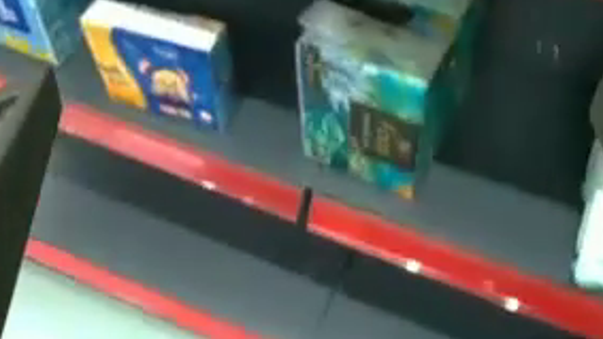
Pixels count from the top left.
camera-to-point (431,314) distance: 1.059 metres.
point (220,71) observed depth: 0.744 metres.
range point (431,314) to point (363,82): 0.527 metres.
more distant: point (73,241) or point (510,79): Point (73,241).
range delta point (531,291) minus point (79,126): -0.128 metres.
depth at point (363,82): 0.640 metres.
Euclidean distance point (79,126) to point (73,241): 0.315 metres.
